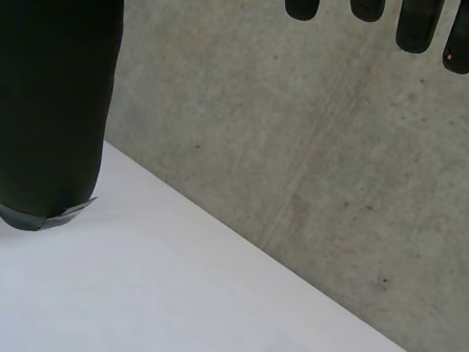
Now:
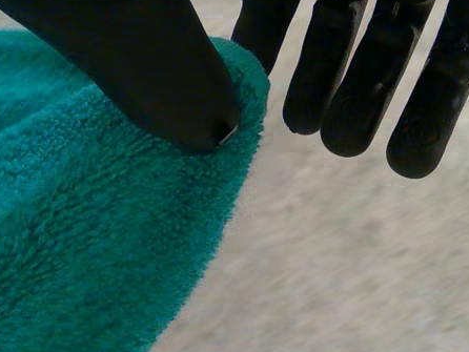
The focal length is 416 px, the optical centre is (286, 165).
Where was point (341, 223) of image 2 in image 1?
[459, 96]
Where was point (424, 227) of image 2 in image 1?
out of view
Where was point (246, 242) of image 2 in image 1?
[383, 130]
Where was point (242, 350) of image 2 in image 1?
[400, 211]
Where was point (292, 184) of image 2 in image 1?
[410, 75]
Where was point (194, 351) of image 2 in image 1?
[361, 220]
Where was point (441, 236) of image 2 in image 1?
out of view
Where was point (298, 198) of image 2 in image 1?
[418, 85]
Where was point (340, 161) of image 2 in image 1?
hidden
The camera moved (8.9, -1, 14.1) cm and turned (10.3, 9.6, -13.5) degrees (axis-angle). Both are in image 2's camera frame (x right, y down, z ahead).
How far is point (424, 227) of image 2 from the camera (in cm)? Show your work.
Match in image 1: out of view, so can't triangulate
Depth ≈ 49.1 cm
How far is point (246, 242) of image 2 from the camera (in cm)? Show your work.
Match in image 1: (383, 130)
Lens distortion: small
With the camera's turn undone = (383, 130) rotated by (-10.3, -9.6, 13.5) degrees = (309, 220)
Disparity in x = 309 − 246 = 63 px
Pixels from centre = 309 − 286 = 23 px
Depth = (focal length × move right − pixels from centre × move ahead) ÷ disparity = (416 × 8.9 − 23 × 14.1) ÷ 63 = (3702.4 − 324.3) ÷ 63 = 3378.1 ÷ 63 = 53.6 cm
